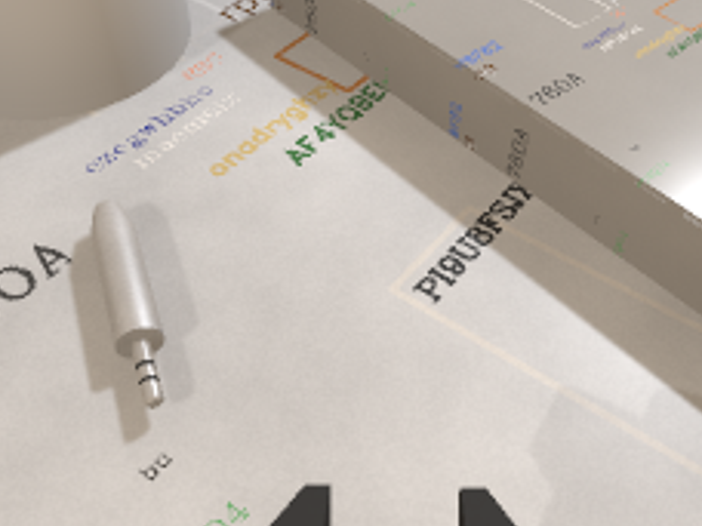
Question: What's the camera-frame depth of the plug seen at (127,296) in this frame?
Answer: Close to 0.159 m.

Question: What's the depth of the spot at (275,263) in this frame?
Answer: Close to 0.176 m.

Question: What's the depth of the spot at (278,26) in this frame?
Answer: Close to 0.232 m.

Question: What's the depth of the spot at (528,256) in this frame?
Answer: Close to 0.175 m.

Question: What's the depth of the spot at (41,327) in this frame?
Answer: Close to 0.166 m.

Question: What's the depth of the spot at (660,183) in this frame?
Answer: Close to 0.158 m.

